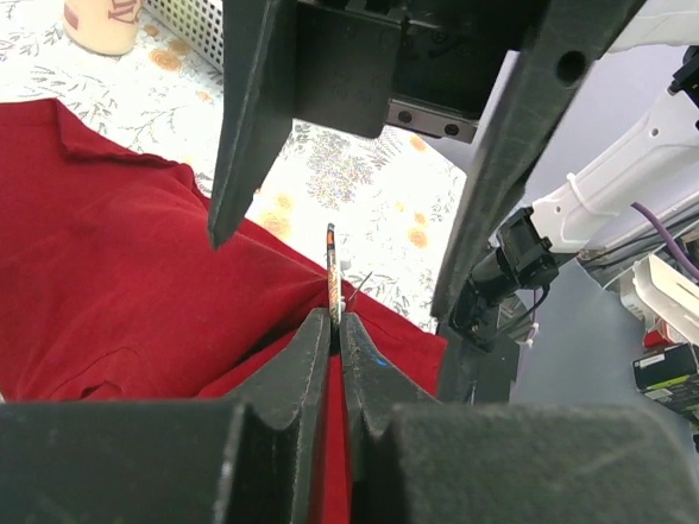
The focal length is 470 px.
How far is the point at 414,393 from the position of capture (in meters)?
0.08

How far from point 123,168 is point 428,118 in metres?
0.38

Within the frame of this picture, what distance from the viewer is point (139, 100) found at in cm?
52.8

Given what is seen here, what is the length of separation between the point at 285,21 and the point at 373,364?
0.12 metres

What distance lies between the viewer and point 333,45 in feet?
0.56

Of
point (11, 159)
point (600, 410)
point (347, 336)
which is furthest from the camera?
point (11, 159)

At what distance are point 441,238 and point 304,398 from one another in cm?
62.5

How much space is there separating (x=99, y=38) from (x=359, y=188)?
35.8cm

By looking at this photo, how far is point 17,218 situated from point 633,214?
909mm

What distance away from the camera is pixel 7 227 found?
0.38 m

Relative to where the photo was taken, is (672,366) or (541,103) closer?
(541,103)

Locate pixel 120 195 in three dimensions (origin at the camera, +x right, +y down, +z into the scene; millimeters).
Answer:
(-222, -64, 445)

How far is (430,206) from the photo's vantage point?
0.72m

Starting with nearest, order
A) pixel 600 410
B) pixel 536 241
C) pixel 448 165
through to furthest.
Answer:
pixel 600 410
pixel 536 241
pixel 448 165

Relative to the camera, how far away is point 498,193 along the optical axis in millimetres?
135

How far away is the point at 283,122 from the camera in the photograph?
0.592 feet

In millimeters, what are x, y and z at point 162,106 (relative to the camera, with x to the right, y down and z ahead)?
(-220, -183, 541)

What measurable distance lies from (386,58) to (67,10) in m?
0.50

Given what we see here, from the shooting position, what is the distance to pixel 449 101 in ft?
0.61

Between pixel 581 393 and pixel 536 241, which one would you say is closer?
pixel 536 241

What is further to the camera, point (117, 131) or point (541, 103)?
point (117, 131)

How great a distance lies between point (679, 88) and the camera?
0.41 metres

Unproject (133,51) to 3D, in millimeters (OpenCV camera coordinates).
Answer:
(-265, -258, 563)
